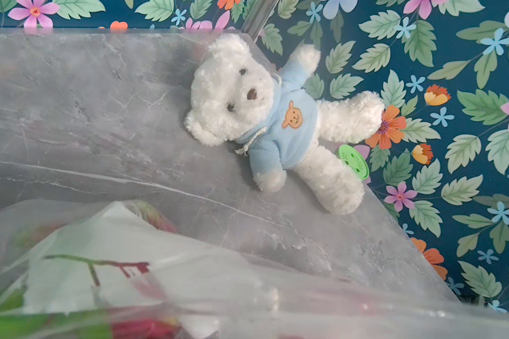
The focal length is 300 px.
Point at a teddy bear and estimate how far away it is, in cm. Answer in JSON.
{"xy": [253, 106], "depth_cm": 39.1}
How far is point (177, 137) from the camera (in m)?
0.422
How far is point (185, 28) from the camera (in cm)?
59.5
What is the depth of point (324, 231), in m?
0.468
